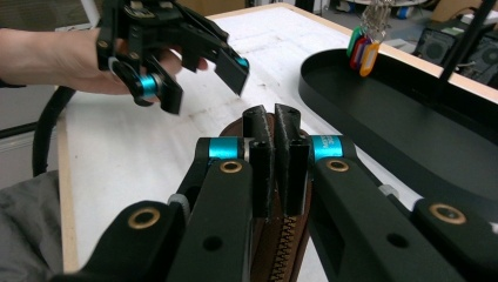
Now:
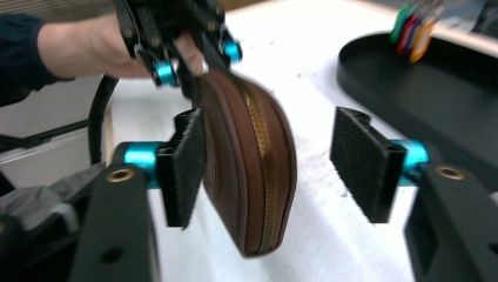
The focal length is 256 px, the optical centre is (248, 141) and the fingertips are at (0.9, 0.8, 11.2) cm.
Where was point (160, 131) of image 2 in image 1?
[122, 139]
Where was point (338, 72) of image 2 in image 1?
[300, 83]
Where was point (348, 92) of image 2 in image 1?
[306, 103]
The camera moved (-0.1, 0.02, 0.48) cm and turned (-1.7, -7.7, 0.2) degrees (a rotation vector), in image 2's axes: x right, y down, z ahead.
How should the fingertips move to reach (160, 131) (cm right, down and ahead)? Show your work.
In image 1: (122, 139)
Lens distortion: small
Without the rotation = (122, 139) rotated by (1.7, 7.7, -0.2) degrees = (162, 132)
Shift in x = 162 - 160 = 2 px, too small to triangulate
Depth by eye ≈ 30.8 cm
Right of the camera = (x - centre x) × depth / focal length = (160 - 248) × 30.8 / 256 = -10.6 cm
Down from the camera = (y - centre y) × depth / focal length = (131 - 141) × 30.8 / 256 = -1.2 cm
From the fingertips = (right, down, depth) - fingertips = (-10.6, -1.2, 30.8) - (0.9, 0.8, 11.2) = (-11.5, -2.0, 19.6) cm
Would the fingertips close on that exact spot? no
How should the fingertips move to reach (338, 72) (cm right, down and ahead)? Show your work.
In image 1: (300, 83)
Lens distortion: small
Without the rotation = (300, 83) rotated by (1.7, 7.7, -0.2) degrees = (337, 72)
Shift in x = 337 - 338 = -1 px, too small to triangulate
Depth by eye ≈ 32.1 cm
Right of the camera ≈ 11.5 cm
Down from the camera ≈ -8.7 cm
From the fingertips = (right, down, depth) - fingertips = (11.5, -8.7, 32.1) - (0.9, 0.8, 11.2) = (10.6, -9.5, 20.9) cm
Would the fingertips close on that exact spot? no
